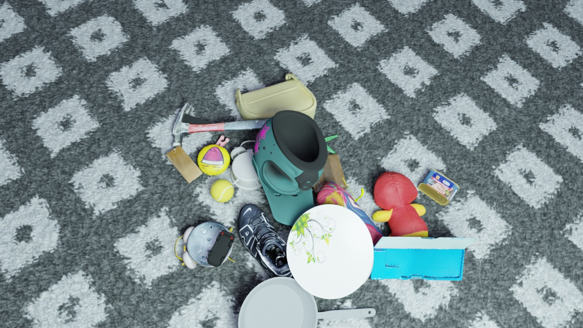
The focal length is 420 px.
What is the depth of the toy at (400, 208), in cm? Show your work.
Endpoints: (397, 172), (397, 236)
Physical size ≈ 17.8 cm
Apparent size = 236 − 172 = 64 px
Distance = focal length × physical size / apparent size = 420 × 17.8 / 64 = 116.8 cm
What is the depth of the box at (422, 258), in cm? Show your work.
Endpoints: (374, 257), (464, 258)
Physical size ≈ 23.4 cm
Apparent size = √((464 − 374)² + (258 − 257)²) = 90 px
Distance = focal length × physical size / apparent size = 420 × 23.4 / 90 = 109.2 cm
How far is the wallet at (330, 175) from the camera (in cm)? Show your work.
Endpoints: (337, 154), (315, 192)
Physical size ≈ 13.0 cm
Apparent size = √((337 − 315)² + (192 − 154)²) = 44 px
Distance = focal length × physical size / apparent size = 420 × 13.0 / 44 = 124.1 cm
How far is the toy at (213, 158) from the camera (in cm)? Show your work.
Endpoints: (197, 160), (230, 160)
Physical size ≈ 9.7 cm
Apparent size = 230 − 197 = 33 px
Distance = focal length × physical size / apparent size = 420 × 9.7 / 33 = 123.5 cm
